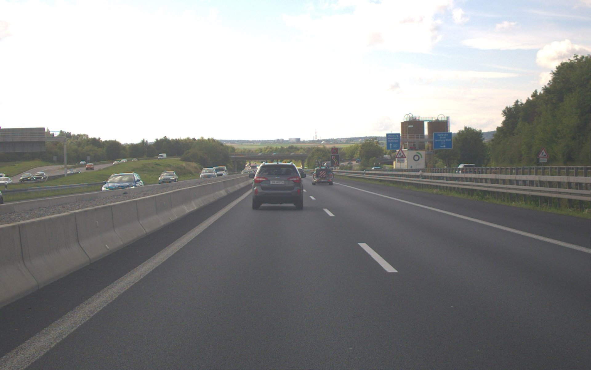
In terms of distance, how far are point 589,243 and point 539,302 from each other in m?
9.31

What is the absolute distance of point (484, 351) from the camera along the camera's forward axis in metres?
8.92

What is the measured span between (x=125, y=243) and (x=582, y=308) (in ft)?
32.7

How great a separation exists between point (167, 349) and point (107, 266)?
7.49 meters

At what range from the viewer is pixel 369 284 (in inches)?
546

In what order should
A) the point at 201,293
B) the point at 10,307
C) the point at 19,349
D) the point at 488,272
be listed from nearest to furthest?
the point at 19,349, the point at 10,307, the point at 201,293, the point at 488,272

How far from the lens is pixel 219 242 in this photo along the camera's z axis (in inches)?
855

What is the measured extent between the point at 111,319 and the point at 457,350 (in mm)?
3643

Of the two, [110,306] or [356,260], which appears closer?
[110,306]

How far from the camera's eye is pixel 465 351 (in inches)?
348

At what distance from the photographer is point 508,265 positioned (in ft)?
53.9

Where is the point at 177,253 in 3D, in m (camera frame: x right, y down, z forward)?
(-2.05, 1.26, 18.65)

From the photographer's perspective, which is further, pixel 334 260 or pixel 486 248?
pixel 486 248

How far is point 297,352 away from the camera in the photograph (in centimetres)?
869

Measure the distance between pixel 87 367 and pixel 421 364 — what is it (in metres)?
2.60

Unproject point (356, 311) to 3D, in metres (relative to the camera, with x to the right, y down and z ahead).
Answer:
(0.67, 1.38, 11.26)

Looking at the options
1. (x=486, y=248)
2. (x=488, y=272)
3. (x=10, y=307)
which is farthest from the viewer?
(x=486, y=248)

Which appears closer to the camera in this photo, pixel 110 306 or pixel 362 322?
pixel 362 322

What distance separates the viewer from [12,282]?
38.4 ft

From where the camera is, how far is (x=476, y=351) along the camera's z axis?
887cm

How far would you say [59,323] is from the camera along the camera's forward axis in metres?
10.3

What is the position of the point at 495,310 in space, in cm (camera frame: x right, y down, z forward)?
(216, 137, 1127)

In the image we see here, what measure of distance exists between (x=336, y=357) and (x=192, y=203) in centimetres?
2570
